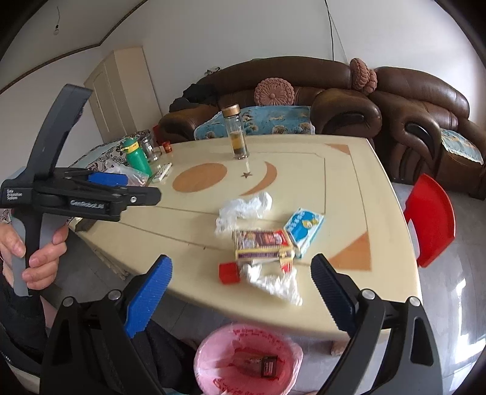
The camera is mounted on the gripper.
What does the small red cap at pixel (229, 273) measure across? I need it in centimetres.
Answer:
3.5 centimetres.
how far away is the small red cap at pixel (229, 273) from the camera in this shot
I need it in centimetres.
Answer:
29.5 centimetres.
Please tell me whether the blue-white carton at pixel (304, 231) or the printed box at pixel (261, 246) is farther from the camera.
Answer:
The blue-white carton.
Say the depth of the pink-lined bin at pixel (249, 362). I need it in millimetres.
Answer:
485 millimetres.
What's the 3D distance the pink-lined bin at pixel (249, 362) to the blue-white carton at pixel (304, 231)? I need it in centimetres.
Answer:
52.9 centimetres.
